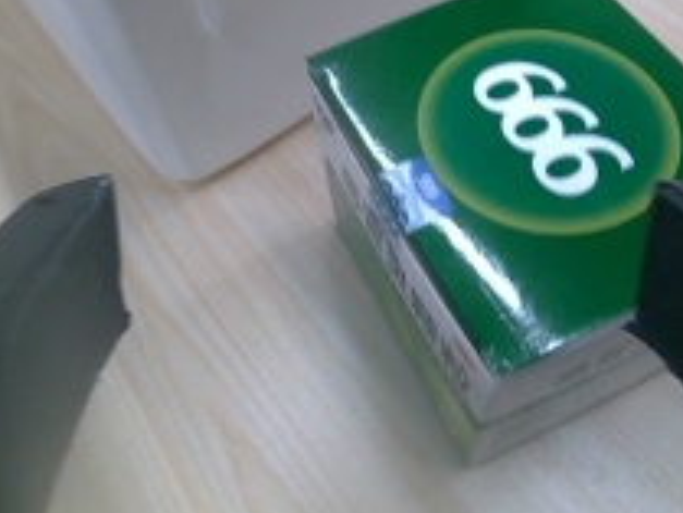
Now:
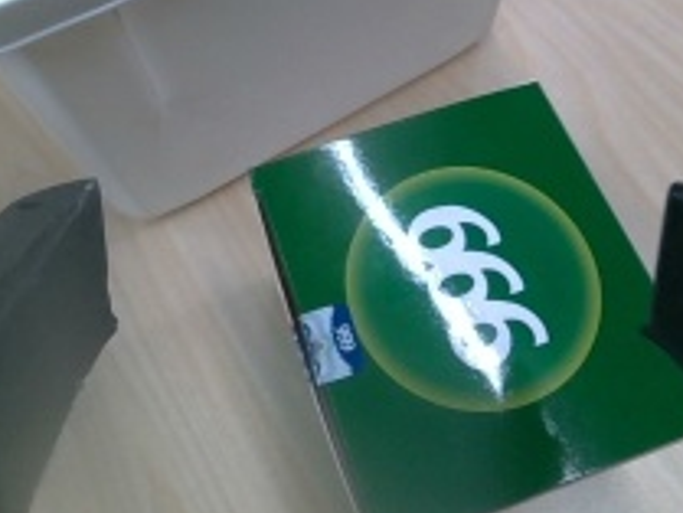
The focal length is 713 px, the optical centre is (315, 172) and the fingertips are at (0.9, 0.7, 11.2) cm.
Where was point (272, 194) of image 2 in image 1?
[334, 72]
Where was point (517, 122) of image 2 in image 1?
out of view
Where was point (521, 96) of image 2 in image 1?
out of view
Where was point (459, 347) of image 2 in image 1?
[545, 179]
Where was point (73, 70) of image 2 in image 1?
out of view
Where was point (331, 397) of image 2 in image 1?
[422, 243]
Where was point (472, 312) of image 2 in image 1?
[552, 148]
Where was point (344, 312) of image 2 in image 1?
[423, 163]
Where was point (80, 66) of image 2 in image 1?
out of view
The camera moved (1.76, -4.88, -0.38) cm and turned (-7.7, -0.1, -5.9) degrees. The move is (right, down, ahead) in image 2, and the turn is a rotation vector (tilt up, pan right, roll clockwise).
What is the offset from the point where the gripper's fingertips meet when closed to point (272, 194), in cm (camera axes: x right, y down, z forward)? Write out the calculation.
Same point in image 1: (334, 72)
Lens distortion: small
With the camera's turn undone = (334, 72) rotated by (7.7, 0.1, 5.9) degrees = (351, -25)
Shift in y = -25 − 194 = -219 px
Pixels from centre = -25 − 172 = -197 px
Depth = (focal length × move down − pixels from centre × move ahead) / shift = (713 × (-4.88) − (-197) × (-0.38)) / (-219) = (-3479.44 − 74.86) / (-219) = -3554.3 / (-219) = 16.2 cm
Right of the camera = (x − centre x) × depth / focal length = (272 − 315) × 16.2 / 713 = -1.0 cm
Down from the camera = (y − centre y) × depth / focal length = (194 − 172) × 16.2 / 713 = 0.5 cm
Offset = (right, down, depth) − fingertips = (-1.0, 0.5, 16.2) − (0.9, 0.7, 11.2) = (-1.9, -0.2, 5.0) cm
If I closed now, would that point be between the fingertips? no
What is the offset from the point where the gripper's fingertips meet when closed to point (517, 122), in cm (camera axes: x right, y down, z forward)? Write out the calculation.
Same point in image 1: out of view, so can't triangulate
Estimated depth ≈ 16.9 cm
Right of the camera = (x − centre x) × depth / focal length = (517 − 315) × 16.9 / 713 = 4.8 cm
Down from the camera = (y − centre y) × depth / focal length = (122 − 172) × 16.9 / 713 = -1.2 cm
Offset = (right, down, depth) − fingertips = (4.8, -1.2, 16.9) − (0.9, 0.7, 11.2) = (3.9, -1.9, 5.7) cm
If I closed now, would that point be between the fingertips? no
